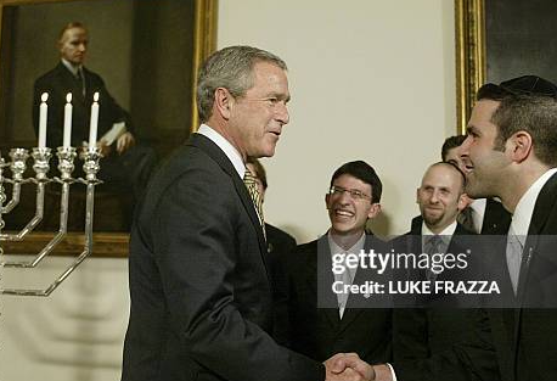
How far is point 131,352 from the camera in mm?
1927

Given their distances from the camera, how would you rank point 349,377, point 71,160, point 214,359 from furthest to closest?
point 71,160 > point 349,377 > point 214,359

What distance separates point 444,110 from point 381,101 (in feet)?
1.08

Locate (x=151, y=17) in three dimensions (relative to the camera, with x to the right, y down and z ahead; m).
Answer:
(-0.74, -1.01, 4.05)

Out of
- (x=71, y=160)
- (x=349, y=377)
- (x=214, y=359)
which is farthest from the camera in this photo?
(x=71, y=160)

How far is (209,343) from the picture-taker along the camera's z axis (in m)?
1.72

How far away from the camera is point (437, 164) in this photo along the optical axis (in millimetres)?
3110

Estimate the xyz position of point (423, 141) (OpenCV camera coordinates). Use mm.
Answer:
(753, -253, 3672)

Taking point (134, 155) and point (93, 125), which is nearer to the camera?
point (93, 125)

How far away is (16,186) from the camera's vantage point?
269cm

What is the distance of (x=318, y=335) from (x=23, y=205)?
7.25 ft

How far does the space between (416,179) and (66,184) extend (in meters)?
1.81

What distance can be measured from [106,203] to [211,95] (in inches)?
79.1

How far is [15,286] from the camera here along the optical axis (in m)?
4.09

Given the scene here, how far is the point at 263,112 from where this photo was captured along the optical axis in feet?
6.94

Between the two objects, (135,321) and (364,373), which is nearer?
(135,321)

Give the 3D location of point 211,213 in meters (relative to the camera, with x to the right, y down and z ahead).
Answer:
(-0.17, 0.06, 1.78)

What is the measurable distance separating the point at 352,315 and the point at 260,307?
0.79m

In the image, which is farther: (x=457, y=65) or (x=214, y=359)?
(x=457, y=65)

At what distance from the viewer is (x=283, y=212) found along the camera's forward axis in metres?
3.81

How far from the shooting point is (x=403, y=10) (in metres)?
3.78

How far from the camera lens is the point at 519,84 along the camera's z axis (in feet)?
6.20

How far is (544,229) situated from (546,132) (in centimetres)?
27
